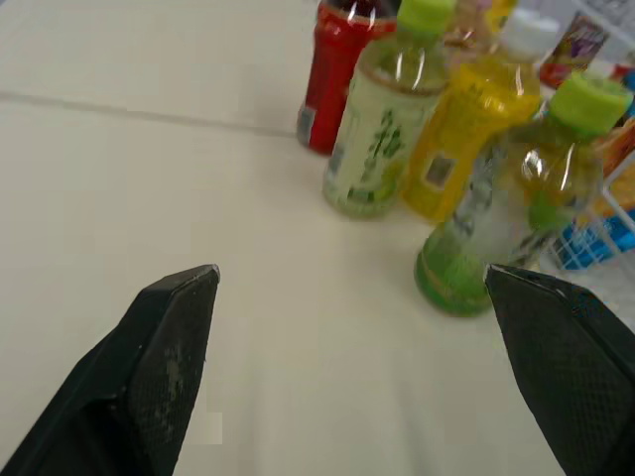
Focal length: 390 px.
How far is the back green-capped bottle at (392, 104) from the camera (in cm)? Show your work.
True span: about 5.4 cm
Opposite edges: (350, 87), (427, 118)
Apparent span = sqrt((427 - 350)^2 + (118 - 87)^2) = 83 px
Distance from the camera = focal length * true span / apparent span = 390 * 5.4 / 83 = 25.4 cm
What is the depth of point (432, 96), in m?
0.243
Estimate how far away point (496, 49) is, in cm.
23.5
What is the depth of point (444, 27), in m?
0.224
